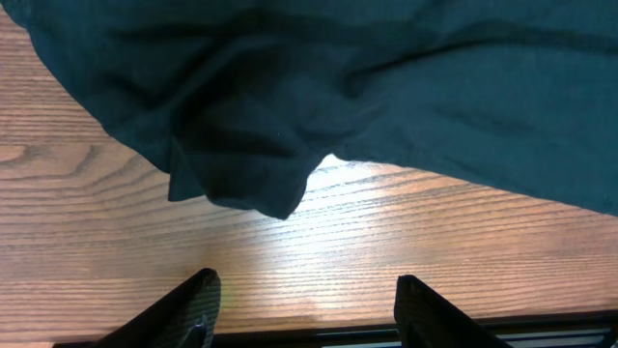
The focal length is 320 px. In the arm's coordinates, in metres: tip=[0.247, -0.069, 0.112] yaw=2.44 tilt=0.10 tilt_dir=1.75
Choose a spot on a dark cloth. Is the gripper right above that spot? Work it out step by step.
Dark cloth: at (460, 88)
Spot straight below the gripper: (294, 135)
Gap right in the picture ≈ 0.104 m
Gap up in the picture ≈ 0.027 m
Picture right, in the arm's axes = (cos(yaw), sin(yaw)) = (cos(2.44), sin(2.44)) = (-0.764, 0.645)
Picture up, in the arm's axes = (-sin(yaw), cos(yaw)) = (-0.645, -0.764)
Move = gap right · picture right + gap up · picture up = 0.104 · (-0.764, 0.645) + 0.027 · (-0.645, -0.764) = (-0.097, 0.046) m
New position = tip + move = (0.247, -0.069) + (-0.097, 0.046) = (0.150, -0.023) m
Distance to move = √((-0.097)² + 0.046²) = 0.107 m
Lined up (within 0.02 m)? 0.107 ≥ 0.02, so no
